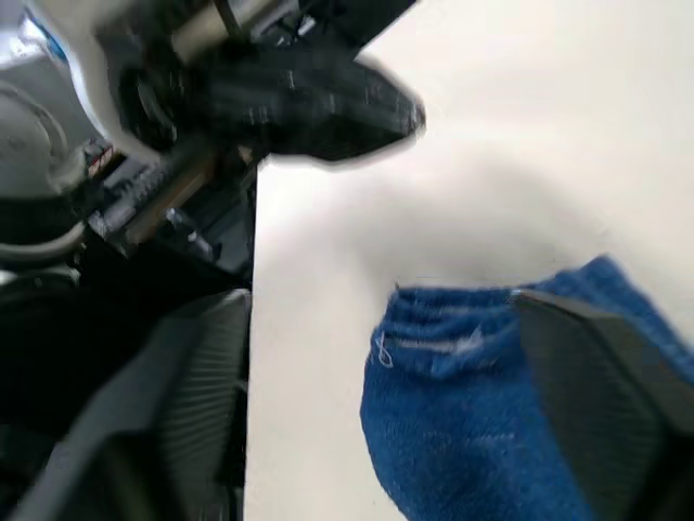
Prompt: Does the spot at (138, 204) appear deeper in the image than the spot at (345, 246)?
Response: No.

Prompt: What distance separates the spot at (573, 317) from the camera? Round it. Reply in plain English.
Response: I'd estimate 8 cm.

Prompt: Looking at this photo, is the spot at (591, 350) or the spot at (506, 479) farther from where the picture was taken? Reply in plain English.
Response: The spot at (506, 479), by depth.

Prompt: I'd like the distance from the camera to the spot at (501, 461). Round it. Reply in plain English.
Response: 13 cm, roughly.

Prompt: Judging from the image, how far is the spot at (138, 204) from the spot at (501, 461)? Round it. Reply in plain English.
Response: Somewhere around 14 cm.

